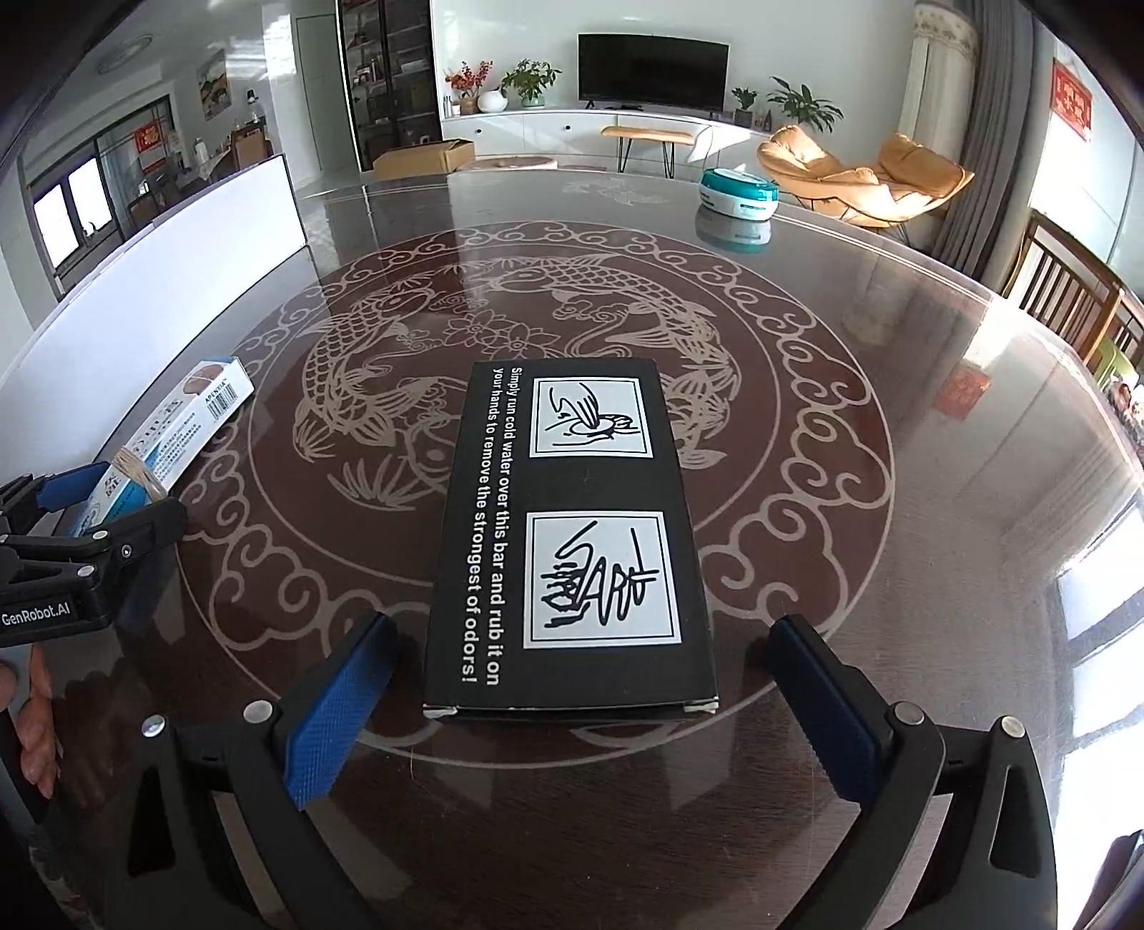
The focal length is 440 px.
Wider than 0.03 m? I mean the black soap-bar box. yep
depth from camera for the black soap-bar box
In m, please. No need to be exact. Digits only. 0.09
